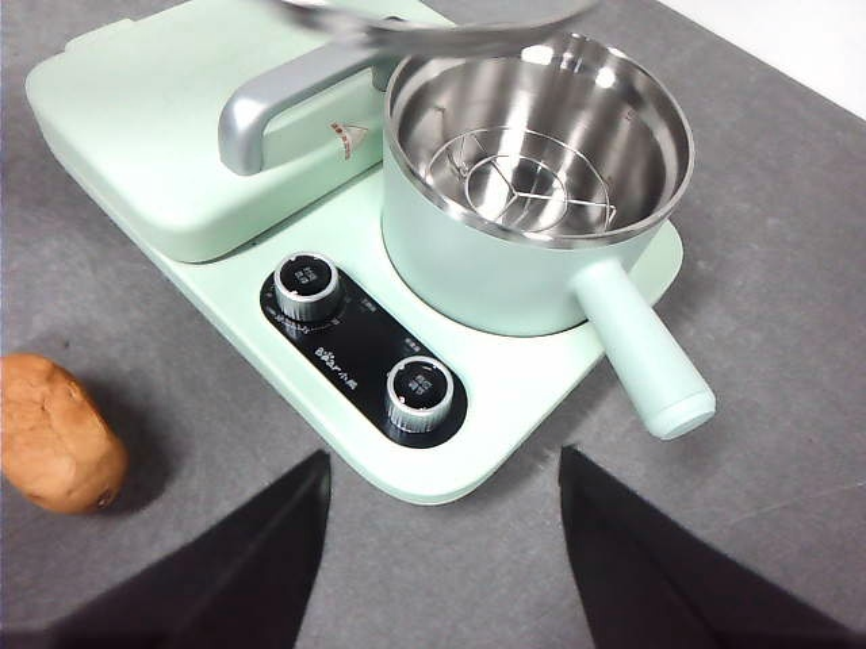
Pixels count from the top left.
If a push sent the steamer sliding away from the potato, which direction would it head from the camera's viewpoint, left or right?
Right
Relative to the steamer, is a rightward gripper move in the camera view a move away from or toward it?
Toward
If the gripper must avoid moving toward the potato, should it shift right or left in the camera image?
Right
